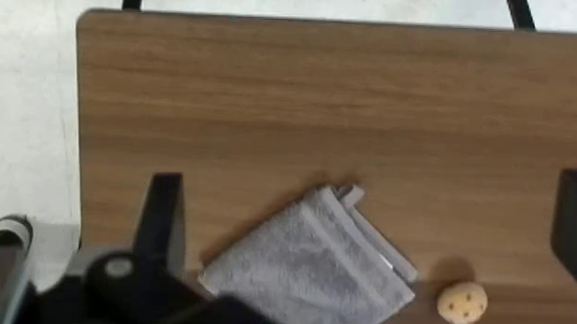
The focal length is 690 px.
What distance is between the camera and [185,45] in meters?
0.662

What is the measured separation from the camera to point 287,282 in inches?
28.94

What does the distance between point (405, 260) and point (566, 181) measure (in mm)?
608

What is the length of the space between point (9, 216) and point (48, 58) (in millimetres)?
388

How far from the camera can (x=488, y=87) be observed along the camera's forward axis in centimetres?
69.0

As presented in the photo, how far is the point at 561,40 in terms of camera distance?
2.214 ft

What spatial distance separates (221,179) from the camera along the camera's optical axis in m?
0.716

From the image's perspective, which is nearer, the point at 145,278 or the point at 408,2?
the point at 145,278

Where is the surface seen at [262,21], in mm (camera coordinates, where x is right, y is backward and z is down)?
(-26, -656, -136)

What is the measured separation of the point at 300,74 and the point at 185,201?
18.2 centimetres

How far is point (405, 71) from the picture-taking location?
2.231 ft

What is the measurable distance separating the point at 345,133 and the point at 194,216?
0.182m

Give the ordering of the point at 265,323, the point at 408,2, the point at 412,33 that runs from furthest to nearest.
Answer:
the point at 408,2 → the point at 412,33 → the point at 265,323

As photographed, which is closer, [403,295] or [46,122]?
[403,295]

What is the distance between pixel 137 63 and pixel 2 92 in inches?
34.60

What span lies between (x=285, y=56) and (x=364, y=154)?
0.132 meters

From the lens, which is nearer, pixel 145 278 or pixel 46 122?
pixel 145 278

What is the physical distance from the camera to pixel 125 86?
675mm

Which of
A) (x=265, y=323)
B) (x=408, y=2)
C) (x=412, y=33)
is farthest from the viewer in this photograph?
(x=408, y=2)

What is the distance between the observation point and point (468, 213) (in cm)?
74.2

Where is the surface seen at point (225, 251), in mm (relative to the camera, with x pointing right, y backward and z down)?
(-69, -747, 97)

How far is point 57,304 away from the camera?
11.2 cm

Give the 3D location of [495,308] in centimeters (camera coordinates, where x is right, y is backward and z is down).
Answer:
(23.0, -79.0, 16.3)
